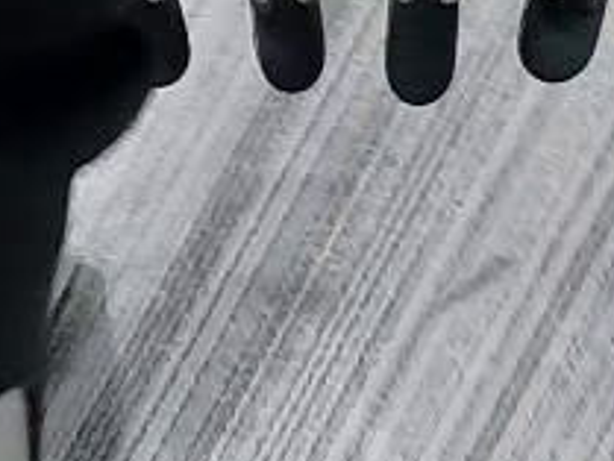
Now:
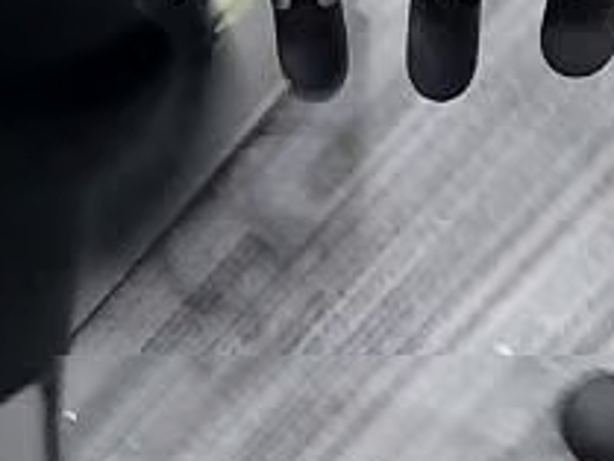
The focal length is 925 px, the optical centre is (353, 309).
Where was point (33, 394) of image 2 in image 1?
on the gripper
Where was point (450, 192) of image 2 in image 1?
[227, 447]
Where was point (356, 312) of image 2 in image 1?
out of view
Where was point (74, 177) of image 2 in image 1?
on the gripper
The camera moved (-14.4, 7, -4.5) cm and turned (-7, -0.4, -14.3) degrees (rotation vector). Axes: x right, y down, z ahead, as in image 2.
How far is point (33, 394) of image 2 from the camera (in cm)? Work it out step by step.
In image 1: it moves with the camera, so can't triangulate
Estimated depth ≈ 7.3 cm
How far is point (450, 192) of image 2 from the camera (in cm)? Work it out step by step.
In image 1: (227, 447)
Lens distortion: small
Corrected for the turn = (227, 447) rotated by (7, 0.4, 14.3) degrees = (219, 300)
Shift in x = 219 − 450 = -231 px
Pixels from centre = 219 − 353 = -134 px
Depth = (focal length × move right − pixels from centre × move ahead) ÷ shift = (925 × (-14.4) − (-134) × (-4.5)) ÷ (-231) = (-13320 − 603) ÷ (-231) = -13923 ÷ (-231) = 60.3 cm
